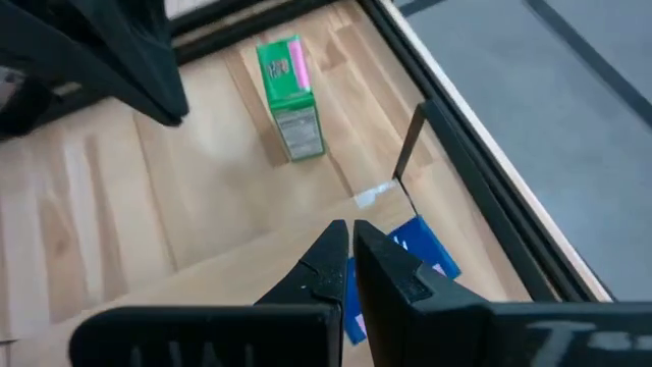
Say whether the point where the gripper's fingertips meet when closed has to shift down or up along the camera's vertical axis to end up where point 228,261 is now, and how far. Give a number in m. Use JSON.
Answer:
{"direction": "down", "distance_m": 0.058}

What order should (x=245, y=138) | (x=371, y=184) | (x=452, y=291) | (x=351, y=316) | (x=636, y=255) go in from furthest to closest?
(x=636, y=255) → (x=245, y=138) → (x=371, y=184) → (x=351, y=316) → (x=452, y=291)

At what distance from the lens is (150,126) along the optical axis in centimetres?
43.3

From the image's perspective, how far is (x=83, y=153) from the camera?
428mm

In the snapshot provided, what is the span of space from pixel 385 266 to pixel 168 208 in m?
0.374

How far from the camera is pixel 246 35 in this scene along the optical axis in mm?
466

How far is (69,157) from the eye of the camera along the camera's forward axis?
42.7 centimetres

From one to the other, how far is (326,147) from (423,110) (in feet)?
0.661

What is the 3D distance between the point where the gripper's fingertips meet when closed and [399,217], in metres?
0.220

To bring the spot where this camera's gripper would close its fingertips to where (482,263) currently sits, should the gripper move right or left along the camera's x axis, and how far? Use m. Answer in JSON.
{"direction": "right", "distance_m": 0.153}

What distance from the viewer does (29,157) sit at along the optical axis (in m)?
0.433

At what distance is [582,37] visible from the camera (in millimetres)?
1446

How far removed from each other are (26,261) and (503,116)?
1.499m

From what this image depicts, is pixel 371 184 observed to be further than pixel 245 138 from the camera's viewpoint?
No

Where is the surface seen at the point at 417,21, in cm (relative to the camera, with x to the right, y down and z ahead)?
(44.4, -75.9, 156.8)

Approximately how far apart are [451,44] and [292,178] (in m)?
1.416

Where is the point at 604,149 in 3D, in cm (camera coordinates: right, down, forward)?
(108.5, -12.5, 126.7)

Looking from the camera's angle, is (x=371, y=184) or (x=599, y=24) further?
(x=599, y=24)

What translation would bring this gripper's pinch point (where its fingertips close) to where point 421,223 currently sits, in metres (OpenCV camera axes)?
(0.046, 0.006, 0.084)

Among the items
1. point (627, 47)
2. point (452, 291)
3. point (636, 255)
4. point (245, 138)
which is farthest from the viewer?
point (627, 47)

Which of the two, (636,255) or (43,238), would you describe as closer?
(43,238)

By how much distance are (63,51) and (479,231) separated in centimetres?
36.4

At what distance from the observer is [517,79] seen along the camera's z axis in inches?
55.35

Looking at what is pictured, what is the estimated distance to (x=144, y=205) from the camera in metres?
0.394

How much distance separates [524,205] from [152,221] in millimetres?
412

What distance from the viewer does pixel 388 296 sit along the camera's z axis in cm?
6.7

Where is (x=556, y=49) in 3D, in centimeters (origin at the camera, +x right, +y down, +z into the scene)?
(102.2, -58.0, 143.9)
